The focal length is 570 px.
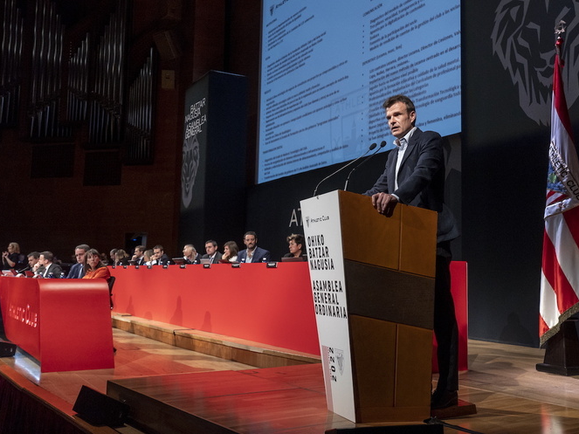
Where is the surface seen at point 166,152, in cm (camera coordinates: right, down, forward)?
(-252, -132, 1177)

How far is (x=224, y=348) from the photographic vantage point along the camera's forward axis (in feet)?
15.0

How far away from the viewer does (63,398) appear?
2.98m

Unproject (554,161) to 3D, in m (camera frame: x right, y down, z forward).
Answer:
(1.56, -0.33, 3.37)

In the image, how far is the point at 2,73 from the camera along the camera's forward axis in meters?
12.5

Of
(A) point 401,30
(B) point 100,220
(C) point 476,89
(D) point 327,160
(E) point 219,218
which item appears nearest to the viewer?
(C) point 476,89

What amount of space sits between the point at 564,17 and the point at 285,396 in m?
3.47

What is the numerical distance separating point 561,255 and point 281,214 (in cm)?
512

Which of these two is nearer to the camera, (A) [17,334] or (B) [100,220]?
(A) [17,334]

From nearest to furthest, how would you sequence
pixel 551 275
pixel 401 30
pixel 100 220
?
pixel 551 275 < pixel 401 30 < pixel 100 220

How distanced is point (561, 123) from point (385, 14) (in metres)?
3.02

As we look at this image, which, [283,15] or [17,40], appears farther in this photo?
[17,40]

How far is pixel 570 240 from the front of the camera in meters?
3.25

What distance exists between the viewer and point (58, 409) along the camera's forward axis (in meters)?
2.63

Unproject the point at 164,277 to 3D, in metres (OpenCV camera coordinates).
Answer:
(-1.35, 0.65, 6.20)

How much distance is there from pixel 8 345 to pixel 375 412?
3.62 m

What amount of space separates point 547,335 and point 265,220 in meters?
5.63

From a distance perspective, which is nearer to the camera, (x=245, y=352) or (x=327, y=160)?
(x=245, y=352)

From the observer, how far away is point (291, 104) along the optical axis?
7707 mm

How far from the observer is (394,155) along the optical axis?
2257mm

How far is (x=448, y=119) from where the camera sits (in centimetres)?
518

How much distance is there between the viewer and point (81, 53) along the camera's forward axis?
40.4 feet

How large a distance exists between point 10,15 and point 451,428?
1350 cm
